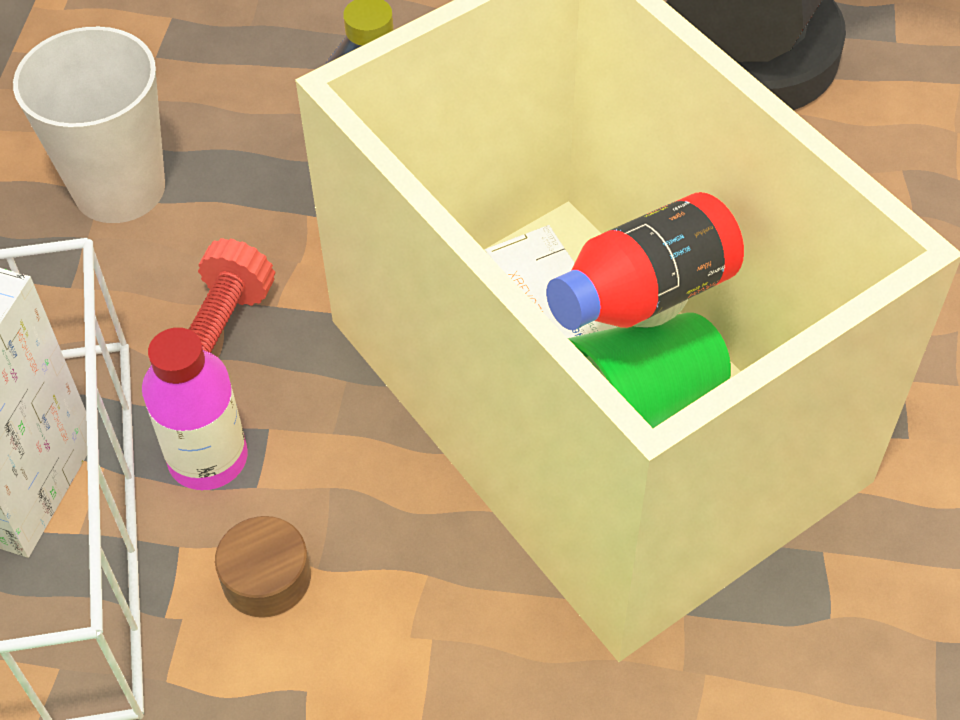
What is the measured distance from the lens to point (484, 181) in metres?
0.976

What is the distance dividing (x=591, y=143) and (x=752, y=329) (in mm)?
164

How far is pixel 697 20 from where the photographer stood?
1.064 metres

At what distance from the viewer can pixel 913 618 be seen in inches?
34.38

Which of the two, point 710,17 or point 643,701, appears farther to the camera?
point 710,17

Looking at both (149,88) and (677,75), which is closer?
(677,75)

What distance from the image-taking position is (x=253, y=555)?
2.857ft

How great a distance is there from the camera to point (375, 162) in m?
0.786

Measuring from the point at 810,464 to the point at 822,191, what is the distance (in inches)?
5.85

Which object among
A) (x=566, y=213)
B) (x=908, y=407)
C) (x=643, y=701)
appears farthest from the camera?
(x=566, y=213)

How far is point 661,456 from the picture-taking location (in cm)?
68.5

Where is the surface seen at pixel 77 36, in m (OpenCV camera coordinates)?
(-0.268, -0.215, 1.008)

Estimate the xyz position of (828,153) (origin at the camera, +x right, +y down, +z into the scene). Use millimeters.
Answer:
(181, -107, 785)

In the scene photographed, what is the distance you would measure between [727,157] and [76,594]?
455 mm

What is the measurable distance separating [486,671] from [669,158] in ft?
1.057

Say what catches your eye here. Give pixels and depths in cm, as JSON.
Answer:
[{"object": "cylinder", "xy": [263, 566], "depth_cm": 86.7}, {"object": "bottle", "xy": [649, 264], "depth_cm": 80.8}]

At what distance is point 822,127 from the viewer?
43.17 inches

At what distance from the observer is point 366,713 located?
2.770ft
